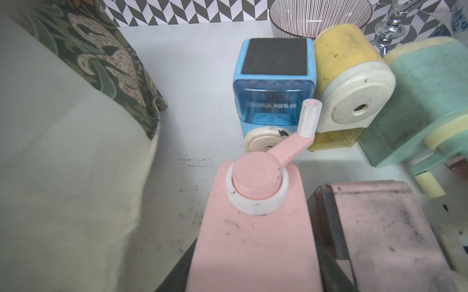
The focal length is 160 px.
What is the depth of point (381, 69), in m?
0.106
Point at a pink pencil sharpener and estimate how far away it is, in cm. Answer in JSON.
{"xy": [253, 227], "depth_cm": 6.8}
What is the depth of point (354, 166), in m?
0.167
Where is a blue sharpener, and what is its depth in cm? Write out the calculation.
Pixel: (273, 83)
Edges: (234, 94), (313, 94)
Size in the image = 313 - 234 = 79 px
Physical size ≈ 5.6 cm
Distance = focal length * physical size / size in the image = 160 * 5.6 / 79 = 11.3 cm
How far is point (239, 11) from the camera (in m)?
0.333
